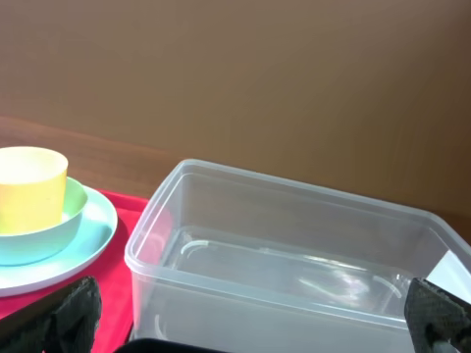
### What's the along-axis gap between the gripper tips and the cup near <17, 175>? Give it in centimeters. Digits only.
20.1

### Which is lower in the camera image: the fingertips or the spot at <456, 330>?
the spot at <456, 330>

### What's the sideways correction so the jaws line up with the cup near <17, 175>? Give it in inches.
8.9 to the left

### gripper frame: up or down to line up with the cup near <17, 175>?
down

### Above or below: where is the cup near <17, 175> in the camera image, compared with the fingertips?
above

